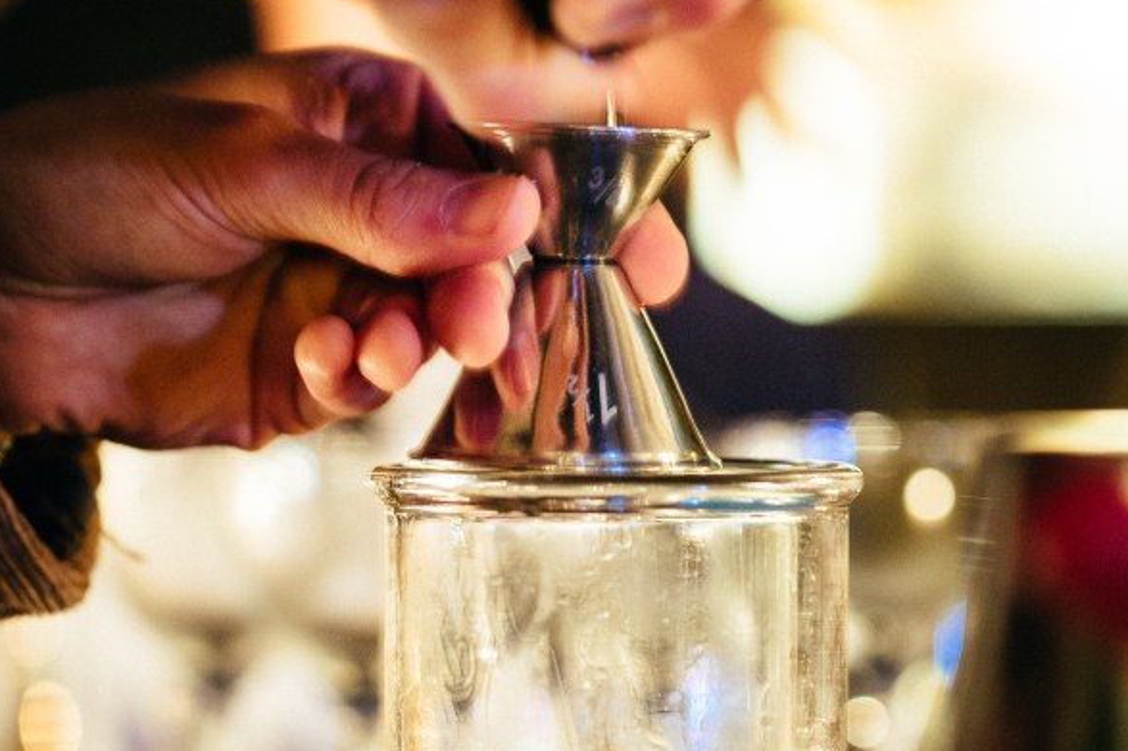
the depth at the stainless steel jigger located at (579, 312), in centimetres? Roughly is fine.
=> Around 78 centimeters
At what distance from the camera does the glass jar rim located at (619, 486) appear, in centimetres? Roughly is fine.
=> Around 76 centimeters
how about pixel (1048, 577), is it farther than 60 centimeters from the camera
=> Yes
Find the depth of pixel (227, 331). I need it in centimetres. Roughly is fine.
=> Around 92 centimeters
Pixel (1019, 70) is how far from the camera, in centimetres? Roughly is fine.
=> Around 97 centimeters
